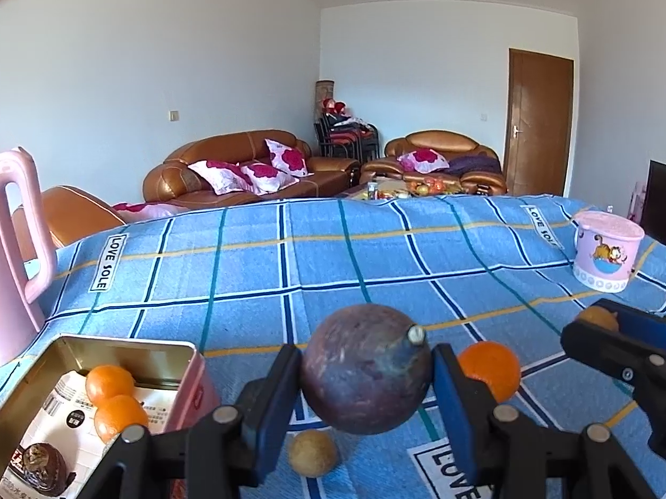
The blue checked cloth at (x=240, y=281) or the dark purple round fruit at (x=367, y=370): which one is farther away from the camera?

The blue checked cloth, I'd say.

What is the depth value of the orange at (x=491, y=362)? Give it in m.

It's about 0.195 m away.

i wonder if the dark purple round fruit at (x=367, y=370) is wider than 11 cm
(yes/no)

no

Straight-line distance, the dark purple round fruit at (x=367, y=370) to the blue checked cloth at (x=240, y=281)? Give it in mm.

They're about 261 mm apart.

